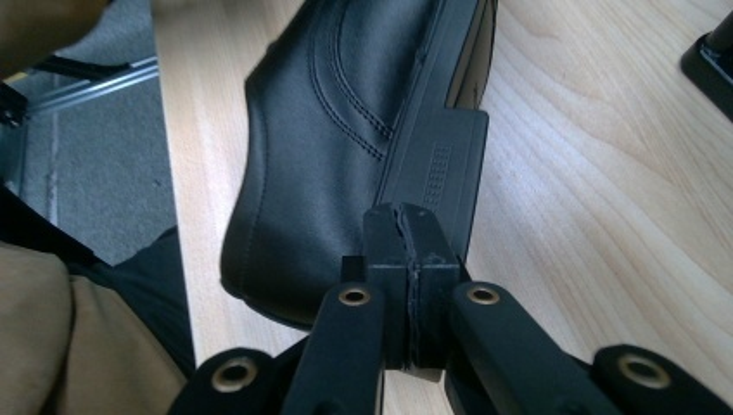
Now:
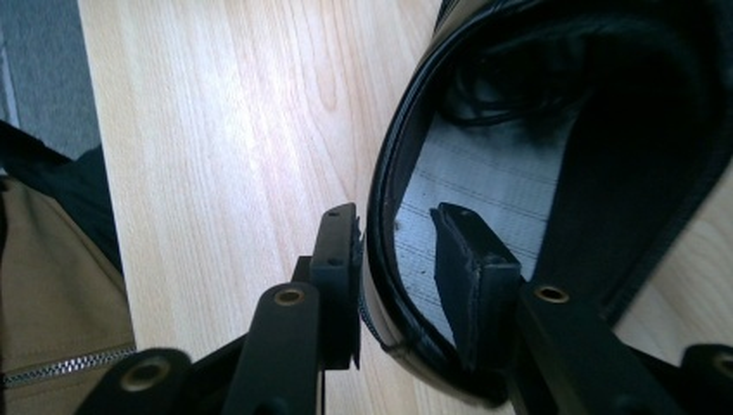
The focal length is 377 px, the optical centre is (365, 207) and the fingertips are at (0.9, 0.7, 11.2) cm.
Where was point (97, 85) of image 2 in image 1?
[176, 173]
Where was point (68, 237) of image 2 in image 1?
[127, 323]
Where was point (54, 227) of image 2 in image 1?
[114, 314]
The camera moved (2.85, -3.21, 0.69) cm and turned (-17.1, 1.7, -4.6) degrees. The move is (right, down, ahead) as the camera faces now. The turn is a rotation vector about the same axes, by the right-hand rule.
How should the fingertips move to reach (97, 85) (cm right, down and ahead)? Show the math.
Same point in image 1: (176, 173)
Lens distortion: small
Corrected for the turn = (176, 173) rotated by (17.1, -1.7, 4.6) degrees = (154, 33)
Shift in x = 154 - 97 = 57 px
Pixels from centre = 154 - 365 = -211 px
Depth = (focal length · move right - pixels from centre · move ahead) / shift = (377 · 2.85 - (-211) · 0.69) / 57 = (1074.45 - (-145.59)) / 57 = 1220.04 / 57 = 21.4 cm
Right of the camera ≈ -15.4 cm
Down from the camera ≈ -7.0 cm
From the fingertips = (right, down, depth) - fingertips = (-15.4, -7.0, 21.4) - (0.9, 0.7, 11.2) = (-16.3, -7.7, 10.2) cm
Is that point where the fingertips would close? no
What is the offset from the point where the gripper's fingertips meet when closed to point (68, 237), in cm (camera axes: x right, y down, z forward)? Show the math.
Same point in image 1: (127, 323)
Lens distortion: small
Corrected for the turn = (127, 323) rotated by (17.1, -1.7, 4.6) degrees = (116, 189)
Shift in x = 116 - 68 = 48 px
Pixels from centre = 116 - 365 = -249 px
Depth = (focal length · move right - pixels from centre · move ahead) / shift = (377 · 2.85 - (-249) · 0.69) / 48 = (1074.45 - (-171.81)) / 48 = 1246.26 / 48 = 26.0 cm
Right of the camera ≈ -20.8 cm
Down from the camera ≈ 2.1 cm
From the fingertips = (right, down, depth) - fingertips = (-20.8, 2.1, 26.0) - (0.9, 0.7, 11.2) = (-21.7, 1.4, 14.8) cm
Is that point where the fingertips would close? no
